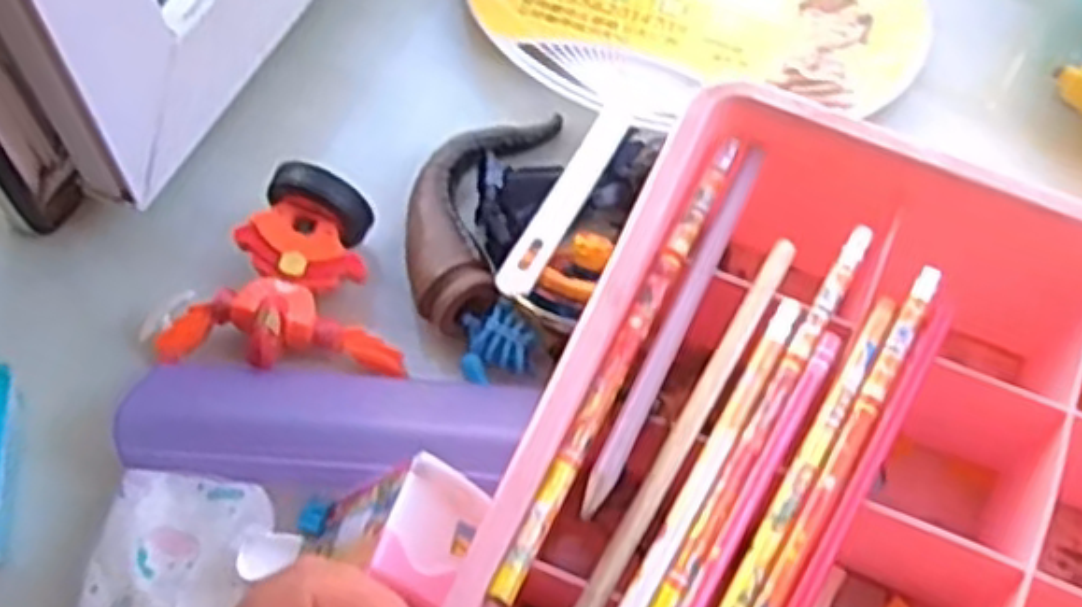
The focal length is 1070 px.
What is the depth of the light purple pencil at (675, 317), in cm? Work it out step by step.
Opposite edges: (757, 146), (583, 519)
Actual size across the line of sight ~ 13.3 cm
Apparent size = sqrt((757 - 583)**2 + (519 - 146)**2) = 412 px
Distance from the camera = focal length * actual size / apparent size = 1070 * 13.3 / 412 = 34.5 cm
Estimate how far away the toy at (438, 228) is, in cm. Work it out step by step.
Opposite edges: (529, 124), (448, 335)
Actual size across the line of sight ~ 9.4 cm
Apparent size = sqrt((529 - 448)**2 + (335 - 124)**2) = 226 px
Distance from the camera = focal length * actual size / apparent size = 1070 * 9.4 / 226 = 44.5 cm
